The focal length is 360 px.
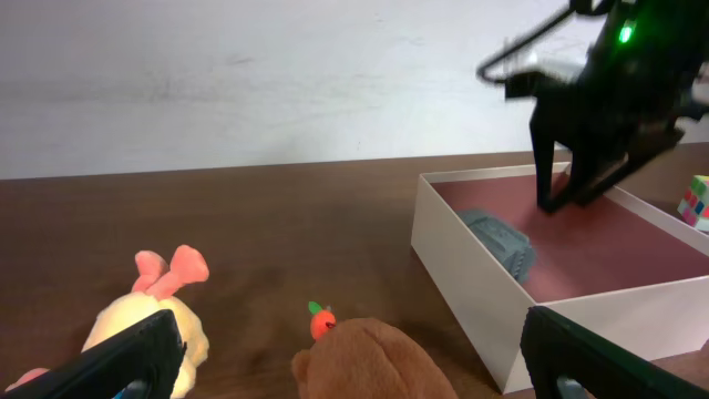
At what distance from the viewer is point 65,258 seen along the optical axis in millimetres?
388

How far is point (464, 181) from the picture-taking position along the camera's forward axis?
0.396 metres

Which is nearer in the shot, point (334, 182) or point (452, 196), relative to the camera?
point (452, 196)

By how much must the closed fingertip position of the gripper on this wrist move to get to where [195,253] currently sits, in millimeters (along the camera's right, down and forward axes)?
(-118, 6, 171)

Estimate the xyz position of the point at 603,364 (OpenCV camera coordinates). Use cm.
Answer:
(4.6, 3.1, 6.6)

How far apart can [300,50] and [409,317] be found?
417 millimetres

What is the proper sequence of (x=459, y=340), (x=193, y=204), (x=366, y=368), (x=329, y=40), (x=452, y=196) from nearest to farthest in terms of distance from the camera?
(x=366, y=368) → (x=459, y=340) → (x=452, y=196) → (x=193, y=204) → (x=329, y=40)

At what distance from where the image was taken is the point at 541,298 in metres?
0.353

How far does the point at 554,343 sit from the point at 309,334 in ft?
0.847

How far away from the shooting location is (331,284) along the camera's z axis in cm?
36.6

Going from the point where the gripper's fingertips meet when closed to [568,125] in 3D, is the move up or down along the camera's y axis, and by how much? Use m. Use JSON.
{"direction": "up", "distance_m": 0.086}

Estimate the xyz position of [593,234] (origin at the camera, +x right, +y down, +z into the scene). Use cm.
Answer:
(26.3, 3.8, 39.5)

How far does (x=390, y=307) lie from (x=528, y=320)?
256 millimetres

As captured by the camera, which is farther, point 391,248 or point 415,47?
point 415,47

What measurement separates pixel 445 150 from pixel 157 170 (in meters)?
0.503

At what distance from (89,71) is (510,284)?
23.52 inches

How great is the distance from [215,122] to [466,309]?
1.526 ft

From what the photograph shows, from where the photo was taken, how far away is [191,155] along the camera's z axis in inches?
23.12

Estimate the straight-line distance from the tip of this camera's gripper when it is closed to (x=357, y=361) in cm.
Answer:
10.8

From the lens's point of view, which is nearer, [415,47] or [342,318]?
[342,318]

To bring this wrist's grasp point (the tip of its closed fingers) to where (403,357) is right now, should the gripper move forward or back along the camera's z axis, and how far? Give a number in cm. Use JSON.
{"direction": "forward", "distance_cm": 9.4}

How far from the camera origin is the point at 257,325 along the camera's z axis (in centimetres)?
31.7

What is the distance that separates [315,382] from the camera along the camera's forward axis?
0.660ft

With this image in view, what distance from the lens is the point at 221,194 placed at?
52.4cm

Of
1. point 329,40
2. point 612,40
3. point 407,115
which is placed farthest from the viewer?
point 407,115

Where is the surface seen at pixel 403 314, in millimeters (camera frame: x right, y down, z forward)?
(44, 106, 334)

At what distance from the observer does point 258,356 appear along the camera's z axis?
28.9 cm
